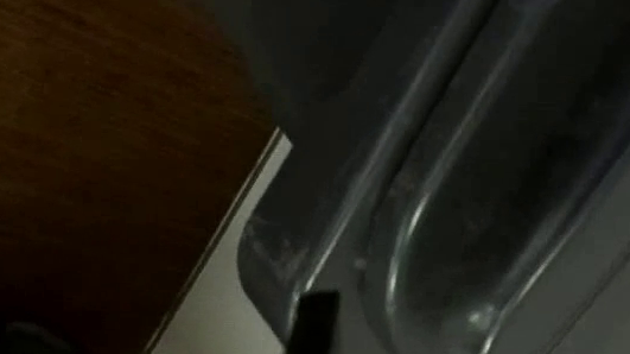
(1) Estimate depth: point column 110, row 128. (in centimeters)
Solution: about 112.1 centimeters
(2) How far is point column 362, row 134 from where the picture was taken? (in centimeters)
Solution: about 25.8 centimeters
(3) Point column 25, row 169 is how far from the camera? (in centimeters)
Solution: about 109.5 centimeters
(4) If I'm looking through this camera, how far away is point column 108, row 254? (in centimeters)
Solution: about 120.6 centimeters
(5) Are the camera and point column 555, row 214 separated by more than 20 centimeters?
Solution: yes
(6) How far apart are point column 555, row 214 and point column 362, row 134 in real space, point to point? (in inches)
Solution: about 2.5 inches
